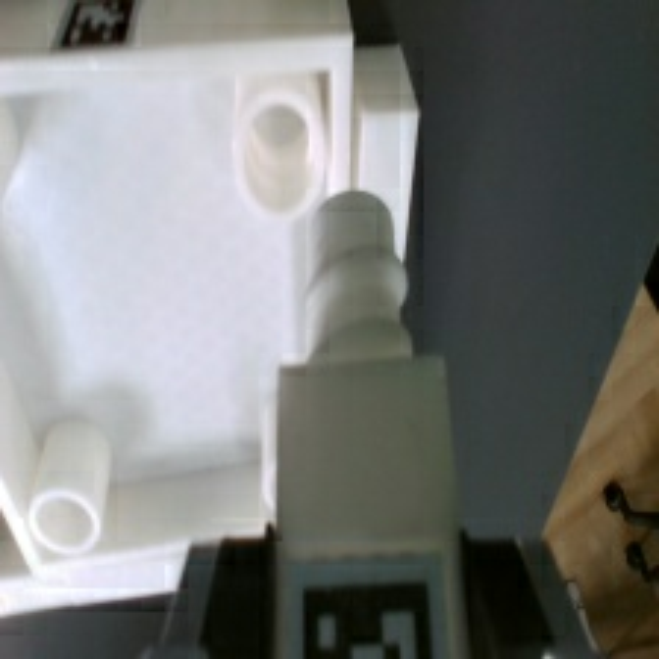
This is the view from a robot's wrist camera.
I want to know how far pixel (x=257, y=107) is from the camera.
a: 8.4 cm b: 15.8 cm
b

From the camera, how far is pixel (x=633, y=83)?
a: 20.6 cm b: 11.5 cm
a

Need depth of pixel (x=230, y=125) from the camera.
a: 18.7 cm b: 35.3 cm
a

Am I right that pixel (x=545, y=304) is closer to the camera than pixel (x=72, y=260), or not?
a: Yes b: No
b

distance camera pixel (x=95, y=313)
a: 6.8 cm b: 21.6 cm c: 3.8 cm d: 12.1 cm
b

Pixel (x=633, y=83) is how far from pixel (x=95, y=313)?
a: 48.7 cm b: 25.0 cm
b

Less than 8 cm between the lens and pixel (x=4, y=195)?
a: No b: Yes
a

